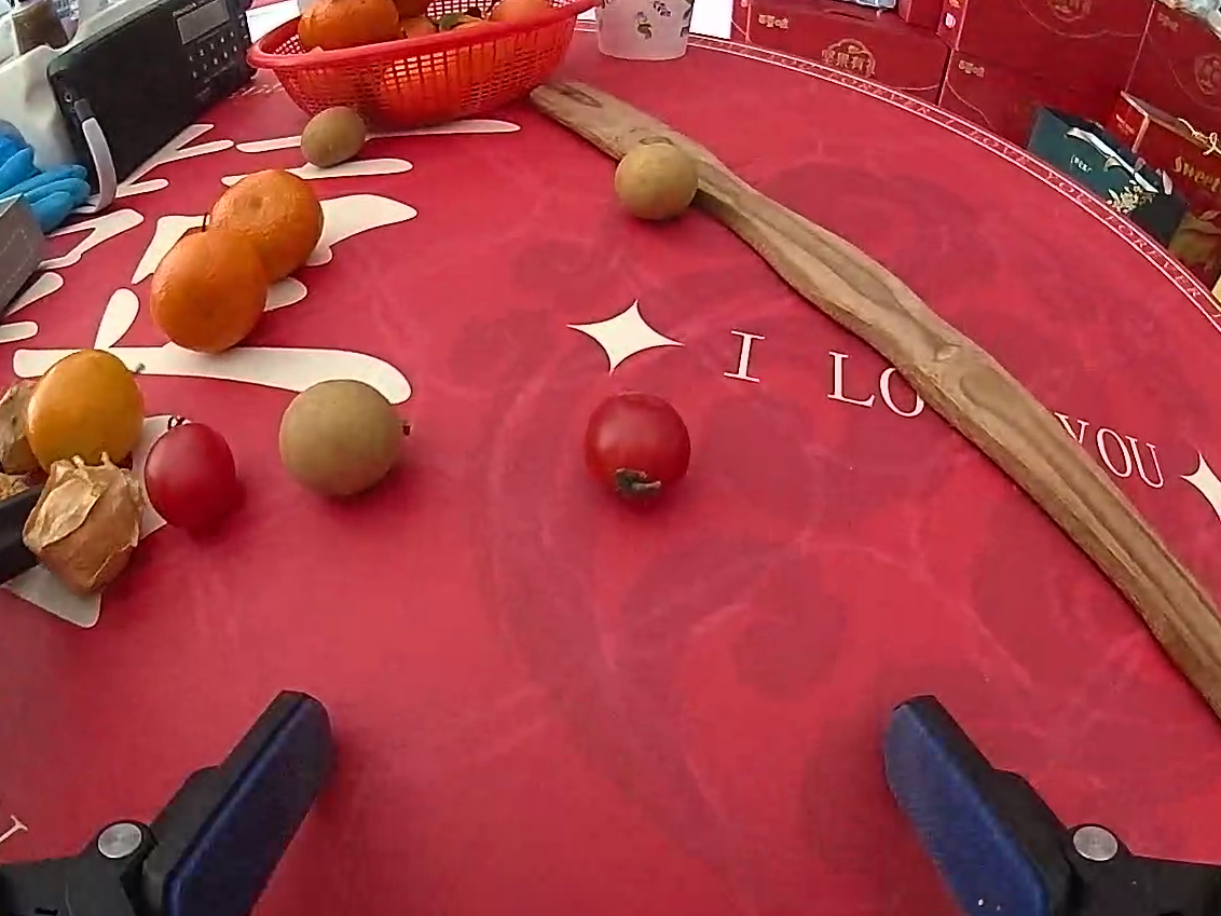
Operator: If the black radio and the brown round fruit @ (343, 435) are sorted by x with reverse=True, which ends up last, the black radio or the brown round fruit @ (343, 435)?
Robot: The black radio.
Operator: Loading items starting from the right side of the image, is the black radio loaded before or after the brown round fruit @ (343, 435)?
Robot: After.
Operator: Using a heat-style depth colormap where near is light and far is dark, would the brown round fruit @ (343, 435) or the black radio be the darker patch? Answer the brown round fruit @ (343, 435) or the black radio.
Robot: The black radio.
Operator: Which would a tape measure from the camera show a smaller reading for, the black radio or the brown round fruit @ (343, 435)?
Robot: The brown round fruit.
